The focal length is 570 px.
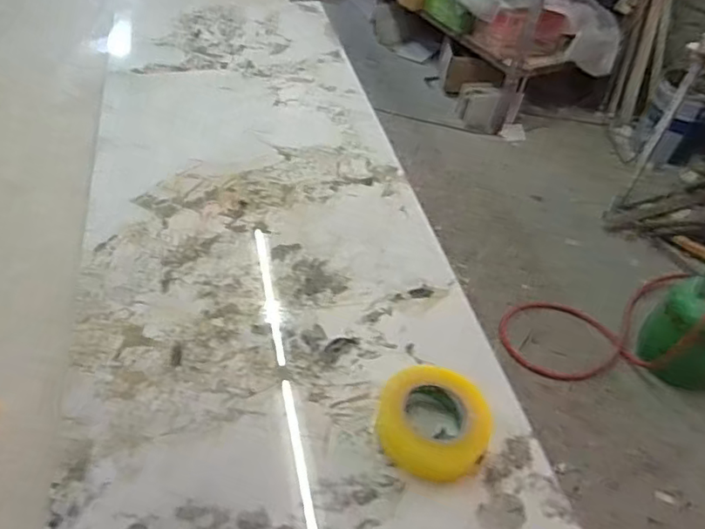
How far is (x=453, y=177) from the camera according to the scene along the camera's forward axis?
111.66 inches

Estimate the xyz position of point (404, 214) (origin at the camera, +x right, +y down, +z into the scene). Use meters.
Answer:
(0.088, -0.090, 1.045)

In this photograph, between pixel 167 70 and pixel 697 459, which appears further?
pixel 697 459

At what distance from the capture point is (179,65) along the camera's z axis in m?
1.356

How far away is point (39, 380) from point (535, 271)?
2.326m

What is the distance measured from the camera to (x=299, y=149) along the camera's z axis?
116.2 cm

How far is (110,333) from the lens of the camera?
78.7cm

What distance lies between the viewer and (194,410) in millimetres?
725

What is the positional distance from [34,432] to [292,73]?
3.330 feet

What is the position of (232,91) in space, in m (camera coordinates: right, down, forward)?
(-0.284, -0.407, 1.298)

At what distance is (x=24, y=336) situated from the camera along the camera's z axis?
2.565ft

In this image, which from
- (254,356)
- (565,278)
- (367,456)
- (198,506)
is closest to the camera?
(198,506)

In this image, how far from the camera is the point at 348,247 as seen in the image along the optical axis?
3.185 ft

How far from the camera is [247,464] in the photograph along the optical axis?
685 mm

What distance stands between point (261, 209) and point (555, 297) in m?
1.987

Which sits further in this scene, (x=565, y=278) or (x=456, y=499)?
(x=565, y=278)

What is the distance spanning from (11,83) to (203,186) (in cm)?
65.3

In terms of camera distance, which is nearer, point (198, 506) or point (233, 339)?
point (198, 506)

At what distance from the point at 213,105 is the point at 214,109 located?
0.016 meters

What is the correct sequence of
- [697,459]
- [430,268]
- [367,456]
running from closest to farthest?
[367,456], [430,268], [697,459]

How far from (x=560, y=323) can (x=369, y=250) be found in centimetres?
138.4

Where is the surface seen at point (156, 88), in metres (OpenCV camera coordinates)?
(-0.455, -0.409, 1.256)

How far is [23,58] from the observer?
1.337 meters
